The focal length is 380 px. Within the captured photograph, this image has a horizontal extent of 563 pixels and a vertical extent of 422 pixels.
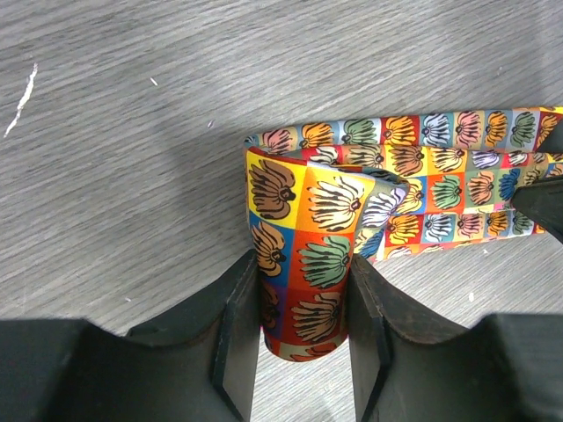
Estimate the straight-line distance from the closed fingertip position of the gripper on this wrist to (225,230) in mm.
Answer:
36

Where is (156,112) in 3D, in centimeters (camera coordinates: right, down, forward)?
(-4.7, -3.7, 14.6)

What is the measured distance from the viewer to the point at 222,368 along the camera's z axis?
0.257ft

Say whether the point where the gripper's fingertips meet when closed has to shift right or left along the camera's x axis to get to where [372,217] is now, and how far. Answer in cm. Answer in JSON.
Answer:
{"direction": "right", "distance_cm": 2.3}

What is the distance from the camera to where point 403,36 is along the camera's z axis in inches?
6.78

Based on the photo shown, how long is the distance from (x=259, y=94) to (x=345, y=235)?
7.4 cm

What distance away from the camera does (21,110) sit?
13.2 cm

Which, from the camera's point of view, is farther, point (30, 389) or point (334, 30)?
point (334, 30)

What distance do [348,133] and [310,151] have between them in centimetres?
2.2

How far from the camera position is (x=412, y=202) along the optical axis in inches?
7.24

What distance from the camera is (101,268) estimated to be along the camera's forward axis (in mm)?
151

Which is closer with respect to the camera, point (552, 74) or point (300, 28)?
point (300, 28)

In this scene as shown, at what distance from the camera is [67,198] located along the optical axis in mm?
142

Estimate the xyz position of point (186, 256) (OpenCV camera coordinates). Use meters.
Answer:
(-0.039, 0.019, 0.161)

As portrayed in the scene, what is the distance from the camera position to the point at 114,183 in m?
0.146

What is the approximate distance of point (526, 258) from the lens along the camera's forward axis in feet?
0.776

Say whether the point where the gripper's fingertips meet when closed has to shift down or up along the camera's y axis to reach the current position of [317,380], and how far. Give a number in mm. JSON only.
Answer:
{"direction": "down", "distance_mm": 71}

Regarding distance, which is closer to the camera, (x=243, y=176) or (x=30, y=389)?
(x=30, y=389)

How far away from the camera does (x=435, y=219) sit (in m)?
0.193

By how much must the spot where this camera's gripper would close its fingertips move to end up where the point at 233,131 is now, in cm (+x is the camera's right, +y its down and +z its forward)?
(-2.7, -5.1, 0.7)

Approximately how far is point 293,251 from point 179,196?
6.2 cm

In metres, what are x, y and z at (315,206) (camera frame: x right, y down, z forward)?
(0.010, -0.001, 0.111)

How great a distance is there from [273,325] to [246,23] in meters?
0.114

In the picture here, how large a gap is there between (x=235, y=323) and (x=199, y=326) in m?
0.016

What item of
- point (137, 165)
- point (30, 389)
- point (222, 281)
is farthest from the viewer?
point (137, 165)

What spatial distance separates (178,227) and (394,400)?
0.115 meters

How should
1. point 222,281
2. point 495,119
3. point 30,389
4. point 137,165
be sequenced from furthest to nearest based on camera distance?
point 495,119 → point 137,165 → point 222,281 → point 30,389
